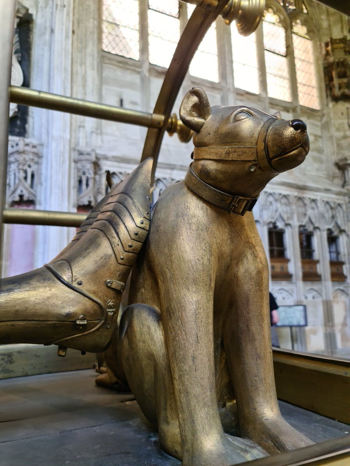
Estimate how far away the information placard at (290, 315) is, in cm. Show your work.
Edges: (278, 316), (306, 316)
True size: about 29.3 cm
Size in the image = 306 - 278 = 28 px
Focal length: about 350 px
Distance from the camera = focal length * true size / size in the image = 350 * 29.3 / 28 = 366.2 cm
